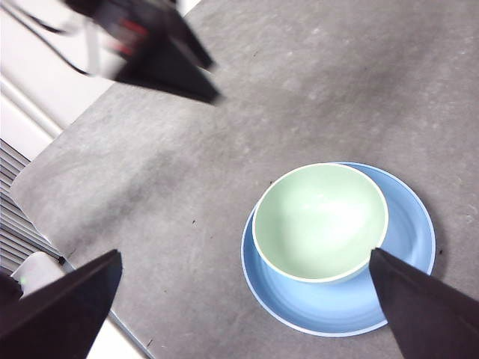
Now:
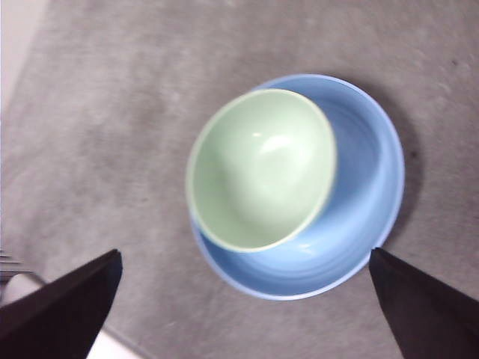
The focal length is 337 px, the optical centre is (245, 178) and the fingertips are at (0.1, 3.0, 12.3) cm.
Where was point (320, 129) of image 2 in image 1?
[376, 206]
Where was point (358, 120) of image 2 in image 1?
[401, 211]
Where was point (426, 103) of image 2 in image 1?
[458, 216]
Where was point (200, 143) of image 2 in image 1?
[271, 187]
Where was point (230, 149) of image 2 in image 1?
[289, 201]
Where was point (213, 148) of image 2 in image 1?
[278, 195]
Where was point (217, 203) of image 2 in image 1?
[269, 237]
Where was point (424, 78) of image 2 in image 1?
[459, 197]
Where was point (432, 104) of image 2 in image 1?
[462, 218]
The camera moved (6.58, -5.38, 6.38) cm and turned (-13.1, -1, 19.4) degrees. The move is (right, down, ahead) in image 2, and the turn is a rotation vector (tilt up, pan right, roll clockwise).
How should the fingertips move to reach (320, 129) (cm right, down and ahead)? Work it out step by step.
Same point in image 1: (376, 206)
Lens distortion: small
Corrected for the turn = (376, 206) rotated by (13.1, 1, -19.4) degrees = (374, 82)
Shift in x = 374 - 320 = 54 px
Pixels from centre = 374 - 245 = 129 px
Depth = (focal length × move right - pixels from centre × move ahead) / shift = (337 × 6.58 - 129 × 6.38) / 54 = (2217.46 - 823.02) / 54 = 1394.44 / 54 = 25.8 cm
Right of the camera = (x - centre x) × depth / focal length = (320 - 245) × 25.8 / 337 = 5.7 cm
Down from the camera = (y - centre y) × depth / focal length = (129 - 178) × 25.8 / 337 = -3.8 cm
Offset = (right, down, depth) - fingertips = (5.7, -3.8, 25.8) - (0.1, 3.0, 12.3) = (5.6, -6.8, 13.5) cm
Between the fingers? no
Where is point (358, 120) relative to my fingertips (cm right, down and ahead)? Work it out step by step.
Same point in image 1: (401, 211)
Lens distortion: small
Corrected for the turn = (401, 211) rotated by (13.1, 1, -19.4) degrees = (401, 78)
Shift in x = 401 - 358 = 43 px
Pixels from centre = 401 - 245 = 156 px
Depth = (focal length × move right - pixels from centre × move ahead) / shift = (337 × 6.58 - 156 × 6.38) / 43 = (2217.46 - 995.28) / 43 = 1222.18 / 43 = 28.4 cm
Right of the camera = (x - centre x) × depth / focal length = (358 - 245) × 28.4 / 337 = 9.5 cm
Down from the camera = (y - centre y) × depth / focal length = (120 - 178) × 28.4 / 337 = -4.9 cm
Offset = (right, down, depth) - fingertips = (9.5, -4.9, 28.4) - (0.1, 3.0, 12.3) = (9.4, -7.9, 16.1) cm
Between the fingers? no
